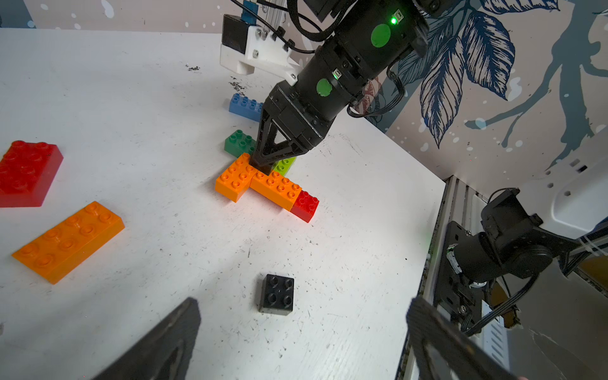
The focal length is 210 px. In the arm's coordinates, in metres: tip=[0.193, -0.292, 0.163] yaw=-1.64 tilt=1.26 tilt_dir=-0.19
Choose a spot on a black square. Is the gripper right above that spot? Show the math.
Black square: pixel (277, 285)
Going straight down, the gripper lands at: (243, 357)
Error right in the picture ≈ 0.022 m
Error up in the picture ≈ 0.057 m
Picture right, in the arm's axes = (cos(yaw), sin(yaw)) = (cos(-1.64), sin(-1.64)) = (-0.069, -0.998)
Picture up, in the arm's axes = (-sin(yaw), cos(yaw)) = (0.998, -0.069)
Move = error right * picture right + error up * picture up = 0.022 * (-0.069, -0.998) + 0.057 * (0.998, -0.069) = (0.055, -0.026) m
New position = tip + move = (0.193, -0.292) + (0.055, -0.026) = (0.248, -0.318) m
Length of the move = sqrt(0.055^2 + (-0.026)^2) = 0.061 m
Lined up (within 0.02 m)? 0.061 >= 0.02, so no
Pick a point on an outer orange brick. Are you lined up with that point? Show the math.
Outer orange brick: pixel (70, 242)
Going straight down, the gripper lands at: (243, 357)
Error right in the picture ≈ -0.166 m
Error up in the picture ≈ 0.066 m
Picture right, in the arm's axes = (cos(yaw), sin(yaw)) = (cos(-1.64), sin(-1.64)) = (-0.069, -0.998)
Picture up, in the arm's axes = (-sin(yaw), cos(yaw)) = (0.998, -0.069)
Move = error right * picture right + error up * picture up = -0.166 * (-0.069, -0.998) + 0.066 * (0.998, -0.069) = (0.077, 0.161) m
New position = tip + move = (0.193, -0.292) + (0.077, 0.161) = (0.270, -0.131) m
Length of the move = sqrt(0.077^2 + 0.161^2) = 0.178 m
Lined up (within 0.02 m)? 0.178 >= 0.02, so no
